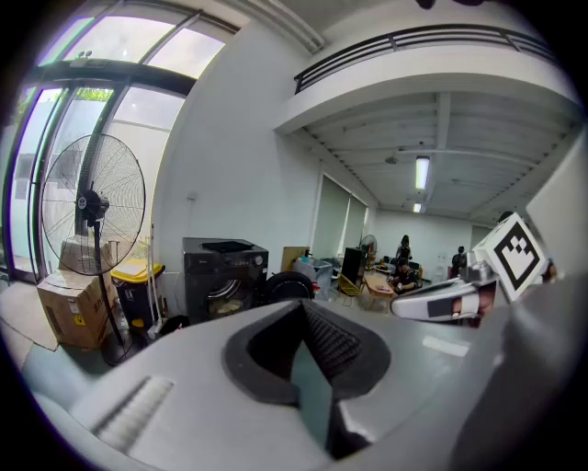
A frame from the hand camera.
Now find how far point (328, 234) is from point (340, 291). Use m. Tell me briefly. Best guess: 1.32 meters.
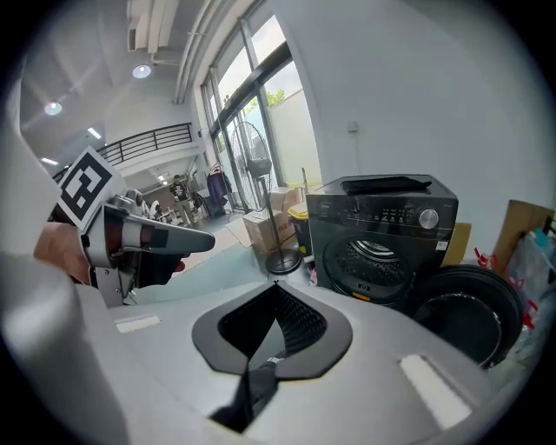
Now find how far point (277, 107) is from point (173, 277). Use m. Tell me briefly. Best guess: 2.84 meters.
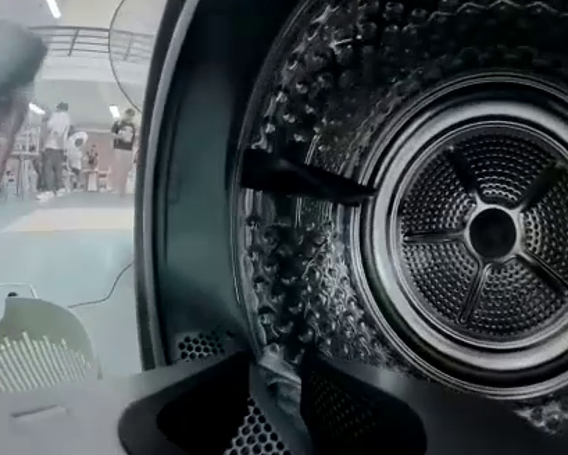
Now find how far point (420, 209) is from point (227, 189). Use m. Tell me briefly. Best guess: 0.39 meters.
